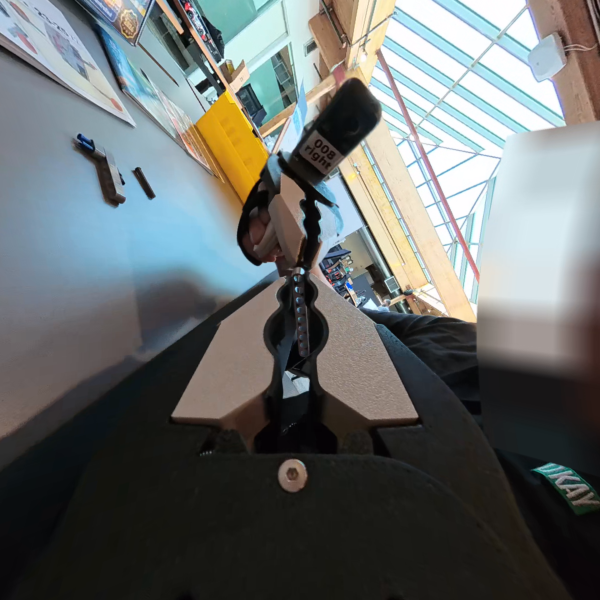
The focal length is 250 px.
[request] How far do you reckon pixel column 167, row 140 is from the beam at column 300, row 319?
[A] 6.1 centimeters
[B] 11.2 centimeters
[C] 20.6 centimeters
[D] 38.1 centimeters
[reply] [D] 38.1 centimeters
[request] What's the distance from my viewpoint to pixel column 96, row 407?
[A] 6.5 centimeters
[B] 29.1 centimeters
[C] 17.7 centimeters
[D] 10.8 centimeters
[reply] [D] 10.8 centimeters
[request] What's the camera depth reading for pixel column 187, row 157?
[A] 40.6 centimeters
[B] 9.4 centimeters
[C] 4.5 centimeters
[D] 19.5 centimeters
[reply] [A] 40.6 centimeters
[request] Find the depth of pixel column 453, row 19.
[A] 452.1 centimeters
[B] 2914.0 centimeters
[C] 841.4 centimeters
[D] 1565.8 centimeters
[reply] [A] 452.1 centimeters
